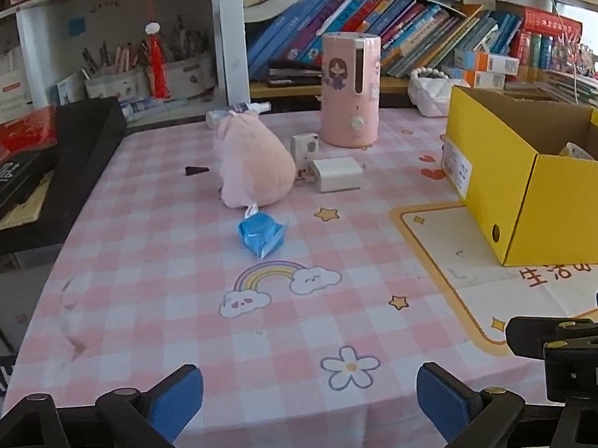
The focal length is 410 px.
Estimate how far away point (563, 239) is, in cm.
33.5
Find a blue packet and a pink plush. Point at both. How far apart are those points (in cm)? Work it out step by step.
Blue packet: at (262, 235), depth ≈ 36.9 cm
Pink plush: at (256, 169), depth ≈ 39.6 cm
Difference in the image plane ≈ 7.0 cm
Depth difference = 39.6 - 36.9 = 2.7 cm
Distance = sqrt(difference in the image plane^2 + depth difference^2) = sqrt(7.0^2 + 2.7^2) = 7.5 cm
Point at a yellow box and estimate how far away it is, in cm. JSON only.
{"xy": [545, 208], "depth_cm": 31.1}
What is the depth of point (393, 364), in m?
0.276
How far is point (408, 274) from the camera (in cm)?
35.0
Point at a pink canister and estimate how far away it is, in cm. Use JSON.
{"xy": [350, 57], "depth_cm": 47.9}
